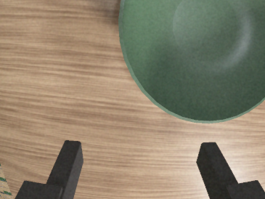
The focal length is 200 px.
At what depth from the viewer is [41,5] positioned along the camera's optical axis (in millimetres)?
177

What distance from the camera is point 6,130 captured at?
238 mm

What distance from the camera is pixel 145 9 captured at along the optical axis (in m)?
0.168

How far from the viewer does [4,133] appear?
0.788 ft

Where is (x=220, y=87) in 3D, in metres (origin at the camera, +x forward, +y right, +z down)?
(0.205, 0.097, -0.012)

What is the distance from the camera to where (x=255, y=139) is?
260 mm

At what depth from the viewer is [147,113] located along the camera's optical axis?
23.2 centimetres

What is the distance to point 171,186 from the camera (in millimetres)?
289

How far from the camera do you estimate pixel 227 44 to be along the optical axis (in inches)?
7.77

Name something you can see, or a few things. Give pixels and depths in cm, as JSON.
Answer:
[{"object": "bowl", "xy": [206, 25], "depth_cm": 18.9}]

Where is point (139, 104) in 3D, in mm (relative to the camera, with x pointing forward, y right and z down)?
(228, 7, 6)
